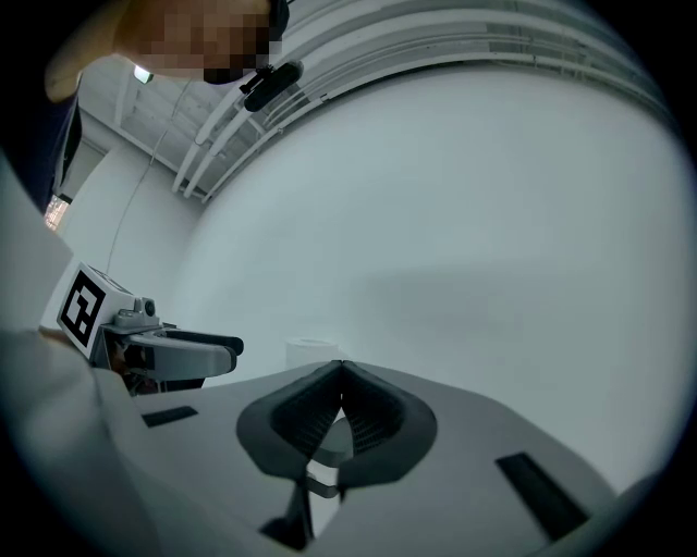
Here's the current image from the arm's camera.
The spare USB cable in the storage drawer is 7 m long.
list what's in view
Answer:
gripper fingers, second gripper with a marker, person, wall, ceiling pipes
In this image, is the spot located at (309, 351) over 40 centimetres away from the camera? Yes or no?
Answer:
no
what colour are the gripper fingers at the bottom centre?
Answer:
black
What distance is pixel (208, 336) from the camera at? Give it in cm. Round it. Answer in a sentence.
Answer:
That's 17 centimetres.
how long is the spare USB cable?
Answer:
The spare USB cable is 7 m long.
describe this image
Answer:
A fisheye wrist view shows closed gripper fingers in front of a plain pale wall, with another gripper carrying a square marker on the left, part of a person at the top left and pipes along the ceiling.
Of pixel (416, 249) and pixel (399, 351), is the latter farther from the camera? Yes or no?
Answer:
no
